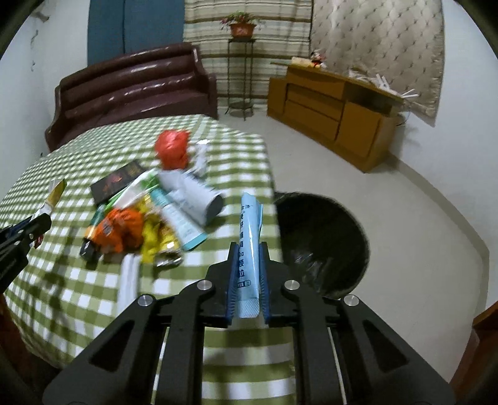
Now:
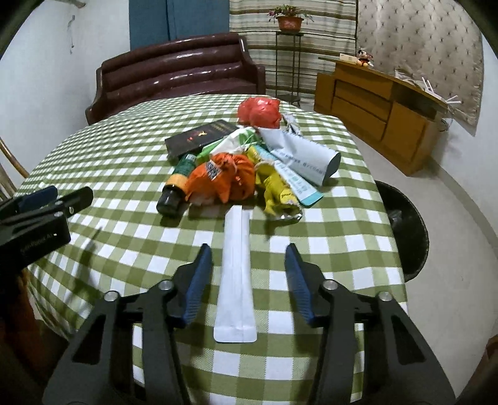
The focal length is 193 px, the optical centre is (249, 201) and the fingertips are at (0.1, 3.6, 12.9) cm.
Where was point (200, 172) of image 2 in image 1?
[100, 229]
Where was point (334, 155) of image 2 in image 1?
[213, 199]
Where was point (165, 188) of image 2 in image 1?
[84, 239]
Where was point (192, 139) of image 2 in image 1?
[107, 186]
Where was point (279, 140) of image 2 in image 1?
[174, 182]
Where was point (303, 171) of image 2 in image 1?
[192, 212]
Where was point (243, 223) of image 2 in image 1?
[132, 270]
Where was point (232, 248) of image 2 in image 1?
[122, 292]
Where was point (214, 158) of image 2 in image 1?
[109, 215]
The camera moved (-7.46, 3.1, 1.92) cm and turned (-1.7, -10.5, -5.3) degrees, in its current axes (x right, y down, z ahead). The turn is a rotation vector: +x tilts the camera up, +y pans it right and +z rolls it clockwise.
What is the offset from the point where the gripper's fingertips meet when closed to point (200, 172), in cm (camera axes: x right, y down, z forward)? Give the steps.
In image 1: (100, 229)
Lens distortion: too large to triangulate
Estimated depth ~ 13.8 cm
Right of the camera = (x - centre x) * depth / focal length = (200 - 249) * 13.8 / 193 = -3.5 cm
Down from the camera = (y - centre y) * depth / focal length = (172 - 201) * 13.8 / 193 = -2.1 cm
From the fingertips = (right, down, depth) - fingertips = (-3.5, -2.1, 13.8) - (0.1, 3.6, 12.9) = (-3.6, -5.7, 0.9) cm
If I closed now, would that point be between the fingertips? no
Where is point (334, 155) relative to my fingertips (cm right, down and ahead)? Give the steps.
In image 1: (213, 199)
Lens distortion: too large to triangulate
Estimated depth ~ 15.3 cm
Right of the camera ~ 7.4 cm
Down from the camera ~ -3.9 cm
From the fingertips = (right, down, depth) - fingertips = (7.4, -3.9, 15.3) - (0.1, 3.6, 12.9) = (7.3, -7.5, 2.4) cm
If I closed now, would that point be between the fingertips? no
